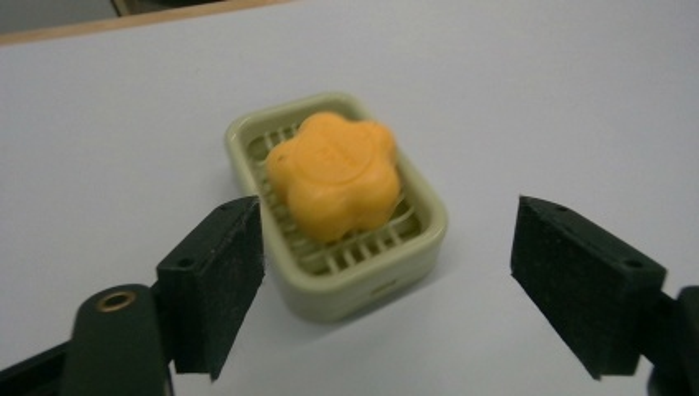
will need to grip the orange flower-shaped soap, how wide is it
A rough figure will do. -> 60 millimeters
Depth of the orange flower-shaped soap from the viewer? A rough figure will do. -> 162 millimeters
